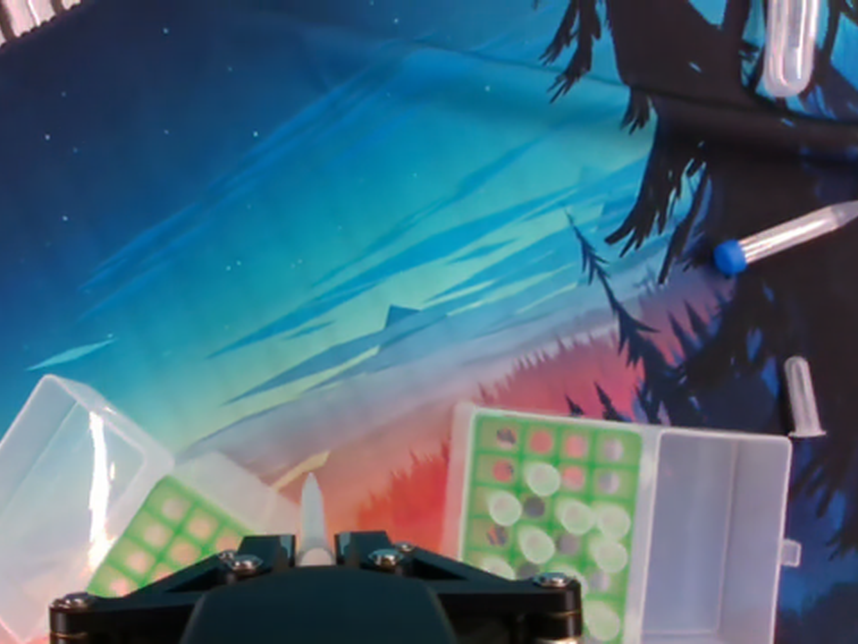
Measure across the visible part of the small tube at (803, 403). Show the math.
True size ≈ 5.3 cm
Opposite edges: (799, 356), (807, 436)
Apparent size = √((807 - 799)² + (436 - 356)²) = 80 px
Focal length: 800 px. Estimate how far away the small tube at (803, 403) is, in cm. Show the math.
Distance from the camera = focal length × true size / apparent size = 800 × 5.3 / 80 = 53.0 cm
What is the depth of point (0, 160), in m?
0.579
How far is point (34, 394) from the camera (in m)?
0.476
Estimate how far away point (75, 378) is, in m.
0.574
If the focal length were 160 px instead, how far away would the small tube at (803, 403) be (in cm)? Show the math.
Distance from the camera = focal length × true size / apparent size = 160 × 5.3 / 80 = 10.6 cm
